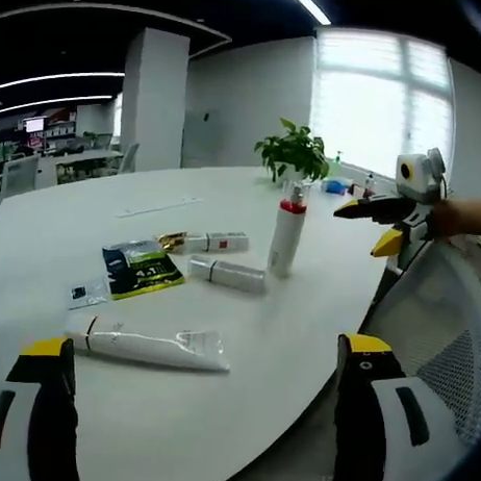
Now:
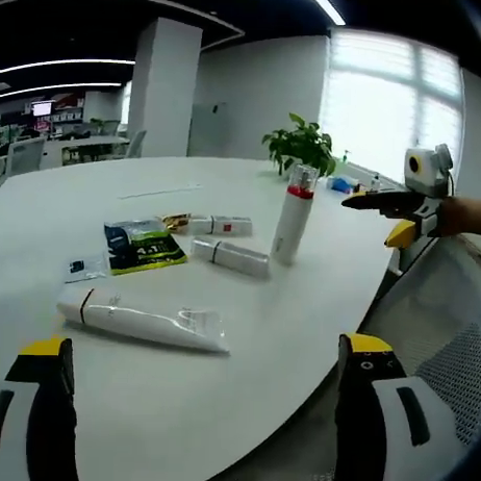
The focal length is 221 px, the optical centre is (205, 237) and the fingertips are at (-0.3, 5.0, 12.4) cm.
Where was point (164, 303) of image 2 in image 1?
[165, 327]
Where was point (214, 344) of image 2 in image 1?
[214, 363]
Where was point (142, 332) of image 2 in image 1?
[145, 355]
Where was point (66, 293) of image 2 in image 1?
[70, 320]
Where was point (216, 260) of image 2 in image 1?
[212, 279]
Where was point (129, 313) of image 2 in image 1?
[132, 338]
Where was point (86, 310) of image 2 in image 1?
[92, 338]
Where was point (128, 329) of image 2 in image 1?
[132, 353]
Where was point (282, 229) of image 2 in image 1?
[277, 243]
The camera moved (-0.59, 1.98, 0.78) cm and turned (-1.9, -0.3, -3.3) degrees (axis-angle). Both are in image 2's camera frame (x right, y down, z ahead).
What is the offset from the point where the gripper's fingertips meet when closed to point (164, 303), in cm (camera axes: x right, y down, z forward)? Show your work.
Same point in image 1: (165, 327)
Lens distortion: too large to triangulate
Estimated depth: about 25.9 cm
Right of the camera: about -5.0 cm
Down from the camera: about 8.1 cm
Offset = (right, down, depth) - fingertips = (-5.0, 8.1, 25.9) - (-0.3, 5.0, 12.4) = (-4.7, 3.1, 13.5) cm
Between the fingers? no
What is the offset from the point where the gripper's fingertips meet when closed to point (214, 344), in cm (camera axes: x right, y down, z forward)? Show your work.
Same point in image 1: (214, 363)
Lens distortion: too large to triangulate
Estimated depth: about 20.5 cm
Right of the camera: about 1.0 cm
Down from the camera: about 10.8 cm
Offset = (right, down, depth) - fingertips = (1.0, 10.8, 20.5) - (-0.3, 5.0, 12.4) = (1.3, 5.8, 8.1) cm
Between the fingers? no
